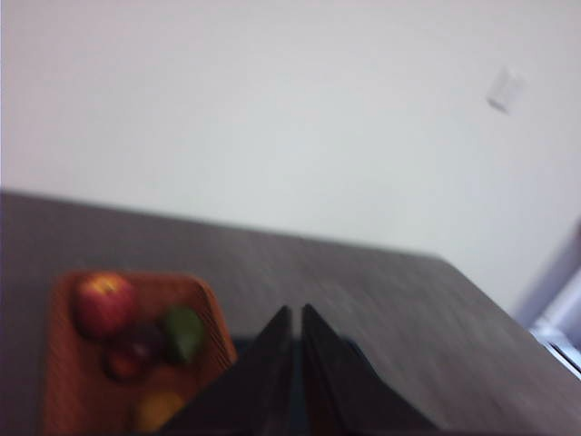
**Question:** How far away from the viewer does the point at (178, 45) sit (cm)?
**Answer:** approx. 68.9 centimetres

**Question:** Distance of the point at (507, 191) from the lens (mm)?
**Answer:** approx. 1235 millimetres

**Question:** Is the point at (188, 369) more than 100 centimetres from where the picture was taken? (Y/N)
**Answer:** N

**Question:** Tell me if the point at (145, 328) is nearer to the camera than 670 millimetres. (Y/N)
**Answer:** Y

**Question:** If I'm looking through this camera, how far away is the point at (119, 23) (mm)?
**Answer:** approx. 638 millimetres

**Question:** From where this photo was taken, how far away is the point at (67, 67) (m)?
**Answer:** approx. 0.645 metres

